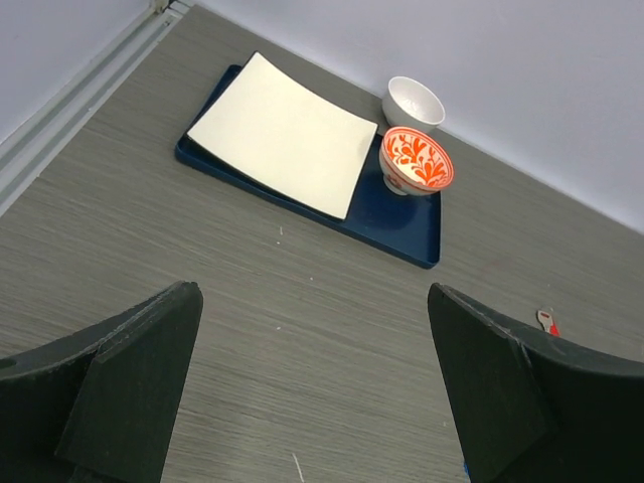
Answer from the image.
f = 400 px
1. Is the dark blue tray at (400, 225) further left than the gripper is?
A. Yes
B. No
B. No
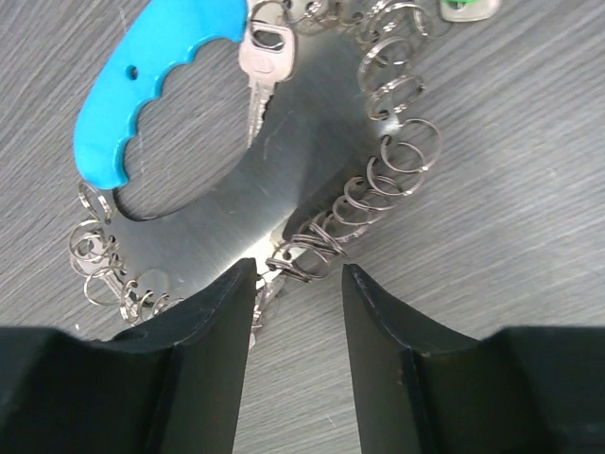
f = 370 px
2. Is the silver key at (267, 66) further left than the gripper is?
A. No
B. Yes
B. Yes
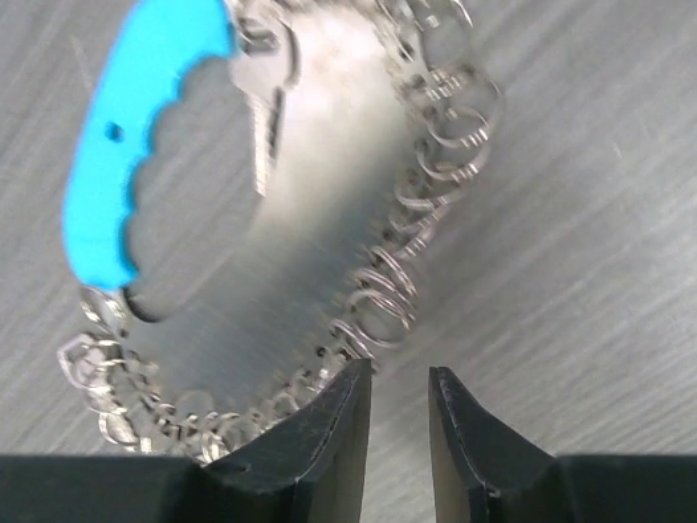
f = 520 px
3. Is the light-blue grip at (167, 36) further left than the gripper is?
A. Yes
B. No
A. Yes
